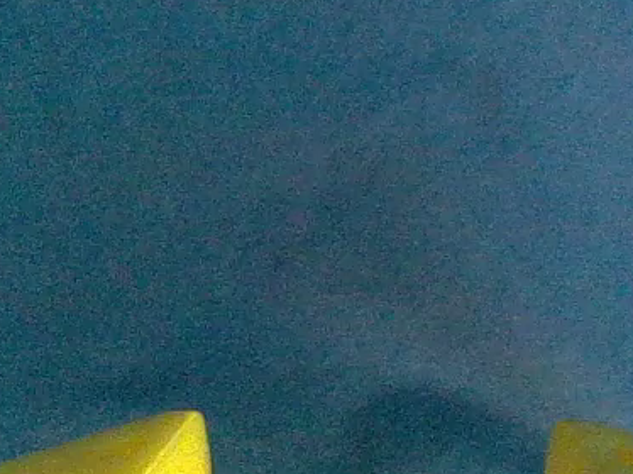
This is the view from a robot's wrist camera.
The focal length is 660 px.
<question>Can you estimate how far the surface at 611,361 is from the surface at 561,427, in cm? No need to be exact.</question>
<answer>6 cm</answer>
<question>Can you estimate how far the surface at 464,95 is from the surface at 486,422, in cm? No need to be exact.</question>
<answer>7 cm</answer>
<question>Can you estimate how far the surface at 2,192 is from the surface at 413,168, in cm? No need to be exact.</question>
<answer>7 cm</answer>
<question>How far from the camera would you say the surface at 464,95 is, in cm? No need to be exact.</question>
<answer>12 cm</answer>
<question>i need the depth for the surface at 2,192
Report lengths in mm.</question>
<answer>107 mm</answer>
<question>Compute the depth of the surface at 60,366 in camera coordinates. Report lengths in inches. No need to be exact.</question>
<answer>4 in</answer>
